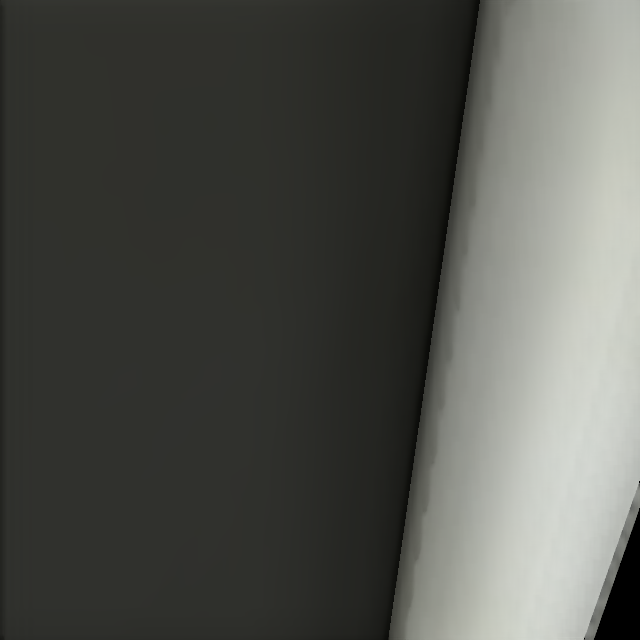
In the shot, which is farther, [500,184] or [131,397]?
[500,184]

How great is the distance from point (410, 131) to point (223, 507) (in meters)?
0.137

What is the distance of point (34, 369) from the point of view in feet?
0.364

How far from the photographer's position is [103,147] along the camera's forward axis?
0.109 metres

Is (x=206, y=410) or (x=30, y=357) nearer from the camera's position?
(x=30, y=357)

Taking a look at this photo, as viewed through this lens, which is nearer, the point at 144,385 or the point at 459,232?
the point at 144,385

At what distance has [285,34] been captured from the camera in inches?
5.50

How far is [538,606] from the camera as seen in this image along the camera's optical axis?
0.290 m

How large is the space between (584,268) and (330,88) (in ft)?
0.414

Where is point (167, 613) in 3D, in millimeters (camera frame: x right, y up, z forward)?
(-43, -84, 168)

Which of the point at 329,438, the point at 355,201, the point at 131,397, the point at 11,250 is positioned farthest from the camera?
the point at 329,438

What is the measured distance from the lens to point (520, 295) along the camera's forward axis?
245 millimetres

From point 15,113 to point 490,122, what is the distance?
18.2 centimetres

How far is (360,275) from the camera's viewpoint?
8.01 inches

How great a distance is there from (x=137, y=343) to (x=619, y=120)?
17.7 cm

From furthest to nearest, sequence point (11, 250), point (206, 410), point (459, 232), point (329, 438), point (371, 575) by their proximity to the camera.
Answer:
point (371, 575), point (459, 232), point (329, 438), point (206, 410), point (11, 250)

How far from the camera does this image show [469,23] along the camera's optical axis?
0.709ft

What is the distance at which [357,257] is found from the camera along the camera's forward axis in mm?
198

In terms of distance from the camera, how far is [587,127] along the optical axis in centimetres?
21.0

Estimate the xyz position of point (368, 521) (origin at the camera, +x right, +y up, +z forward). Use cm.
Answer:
(2.3, -9.5, 27.9)

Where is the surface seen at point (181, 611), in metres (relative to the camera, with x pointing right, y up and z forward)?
(-0.041, -0.086, 0.173)

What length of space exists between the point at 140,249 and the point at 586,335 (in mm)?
182

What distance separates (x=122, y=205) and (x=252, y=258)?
0.142 ft
